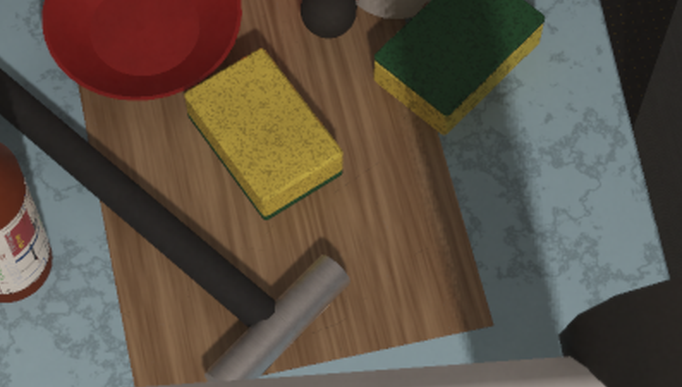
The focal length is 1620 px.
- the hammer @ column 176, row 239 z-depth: 105.9 cm.
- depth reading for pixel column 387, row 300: 106.8 cm.
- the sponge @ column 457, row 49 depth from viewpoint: 111.2 cm.
